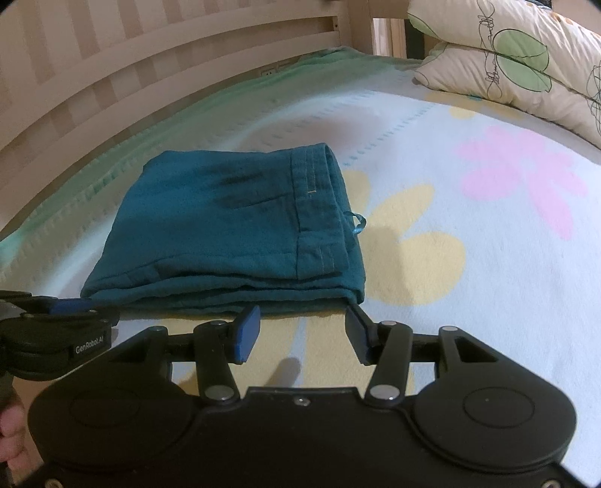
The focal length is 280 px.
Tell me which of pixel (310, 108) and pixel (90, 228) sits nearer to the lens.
pixel (90, 228)
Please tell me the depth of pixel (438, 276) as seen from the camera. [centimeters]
21.2 cm
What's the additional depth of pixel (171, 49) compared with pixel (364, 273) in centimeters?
32.5 cm
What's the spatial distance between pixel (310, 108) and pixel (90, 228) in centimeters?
45.2 cm
